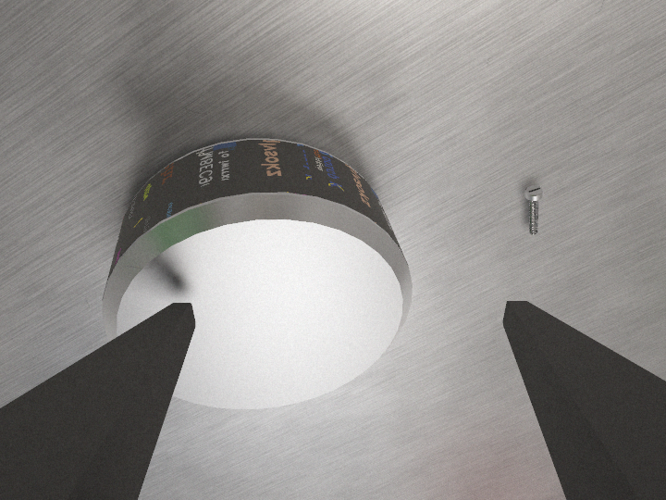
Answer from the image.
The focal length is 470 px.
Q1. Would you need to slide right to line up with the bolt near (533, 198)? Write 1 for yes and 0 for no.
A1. 1

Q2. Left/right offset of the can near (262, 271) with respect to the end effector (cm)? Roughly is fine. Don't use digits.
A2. Two centimetres to the left

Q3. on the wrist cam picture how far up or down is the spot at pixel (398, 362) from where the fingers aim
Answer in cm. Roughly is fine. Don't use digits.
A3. Eight centimetres down

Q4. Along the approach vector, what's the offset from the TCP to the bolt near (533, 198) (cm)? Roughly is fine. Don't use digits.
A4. Five centimetres

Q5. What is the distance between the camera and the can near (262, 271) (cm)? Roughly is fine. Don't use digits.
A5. Twelve centimetres

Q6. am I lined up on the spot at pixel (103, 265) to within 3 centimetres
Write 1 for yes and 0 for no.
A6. 0

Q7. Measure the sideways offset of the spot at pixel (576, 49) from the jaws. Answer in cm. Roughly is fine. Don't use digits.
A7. Six centimetres to the right

